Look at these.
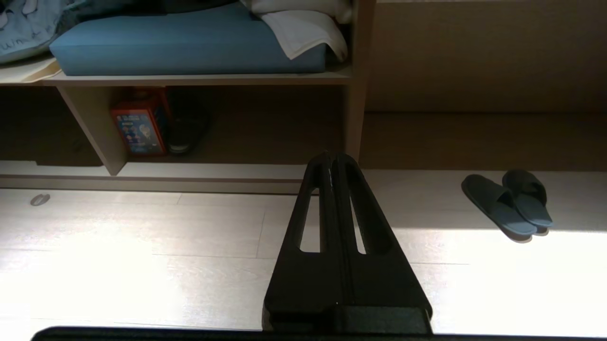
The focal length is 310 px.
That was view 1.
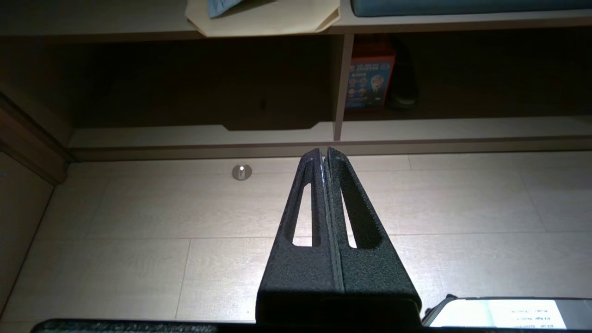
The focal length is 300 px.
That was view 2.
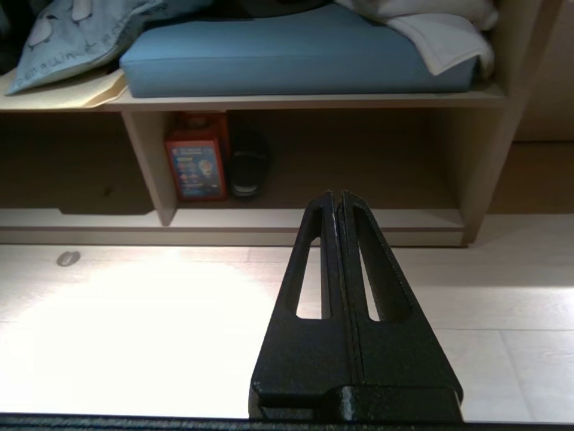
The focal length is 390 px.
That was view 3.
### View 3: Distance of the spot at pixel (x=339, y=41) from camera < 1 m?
Yes.

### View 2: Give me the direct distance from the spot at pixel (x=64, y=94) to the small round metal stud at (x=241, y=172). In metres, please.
0.557 m.

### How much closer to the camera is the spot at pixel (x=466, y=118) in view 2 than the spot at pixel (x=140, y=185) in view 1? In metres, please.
0.196 m.

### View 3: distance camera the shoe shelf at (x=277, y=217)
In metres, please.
1.049 m.

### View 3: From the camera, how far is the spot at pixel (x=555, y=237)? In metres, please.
1.028 m.

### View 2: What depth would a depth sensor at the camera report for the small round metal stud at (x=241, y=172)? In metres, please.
0.890 m.

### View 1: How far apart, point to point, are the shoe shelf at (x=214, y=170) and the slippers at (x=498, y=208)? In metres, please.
0.917 m.

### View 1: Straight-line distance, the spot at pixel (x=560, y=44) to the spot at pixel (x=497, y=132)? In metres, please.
0.376 m.

